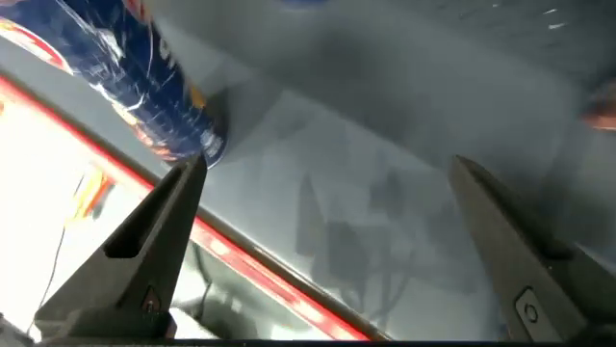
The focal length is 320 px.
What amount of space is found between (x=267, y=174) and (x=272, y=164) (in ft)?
0.038

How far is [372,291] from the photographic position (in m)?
0.257

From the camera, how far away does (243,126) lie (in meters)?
0.310

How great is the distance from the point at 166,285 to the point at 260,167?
21.0cm

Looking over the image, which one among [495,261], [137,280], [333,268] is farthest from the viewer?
[333,268]

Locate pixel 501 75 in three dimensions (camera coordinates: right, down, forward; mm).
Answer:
(201, -99, 325)

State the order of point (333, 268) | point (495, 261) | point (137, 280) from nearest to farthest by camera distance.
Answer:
1. point (137, 280)
2. point (495, 261)
3. point (333, 268)

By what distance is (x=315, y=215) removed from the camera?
279mm

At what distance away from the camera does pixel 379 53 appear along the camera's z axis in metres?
0.335

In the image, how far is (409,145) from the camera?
301 mm

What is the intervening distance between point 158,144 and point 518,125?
32.4 cm

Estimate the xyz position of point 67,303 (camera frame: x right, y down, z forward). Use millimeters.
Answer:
(-49, 27, 64)

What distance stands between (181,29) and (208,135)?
172 millimetres

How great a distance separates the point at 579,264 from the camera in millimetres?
75

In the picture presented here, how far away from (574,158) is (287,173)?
0.876 ft

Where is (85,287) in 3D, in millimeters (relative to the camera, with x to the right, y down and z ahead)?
(-48, 25, 68)

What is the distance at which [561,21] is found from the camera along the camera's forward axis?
0.290 metres

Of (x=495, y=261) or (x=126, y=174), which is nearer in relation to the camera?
(x=495, y=261)

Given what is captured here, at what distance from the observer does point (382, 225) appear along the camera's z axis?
0.903ft

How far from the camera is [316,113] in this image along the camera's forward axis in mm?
314

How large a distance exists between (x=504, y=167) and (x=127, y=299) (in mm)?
317

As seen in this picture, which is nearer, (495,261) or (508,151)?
(495,261)
